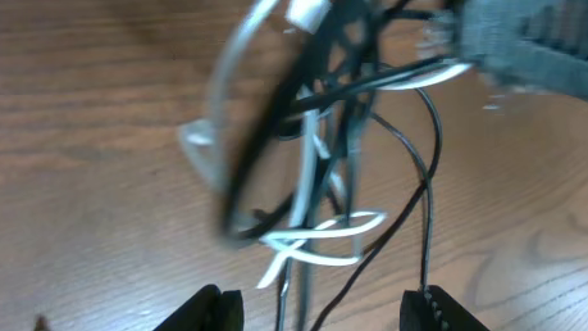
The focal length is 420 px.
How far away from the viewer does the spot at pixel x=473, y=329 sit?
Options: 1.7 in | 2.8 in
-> 2.8 in
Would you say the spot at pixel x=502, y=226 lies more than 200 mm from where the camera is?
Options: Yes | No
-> Yes
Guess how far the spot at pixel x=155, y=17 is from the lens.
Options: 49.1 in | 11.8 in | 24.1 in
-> 11.8 in
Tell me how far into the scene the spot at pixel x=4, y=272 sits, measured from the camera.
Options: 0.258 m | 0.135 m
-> 0.258 m
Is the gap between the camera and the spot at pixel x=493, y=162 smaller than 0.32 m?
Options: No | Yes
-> No
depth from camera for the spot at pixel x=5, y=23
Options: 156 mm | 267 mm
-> 267 mm
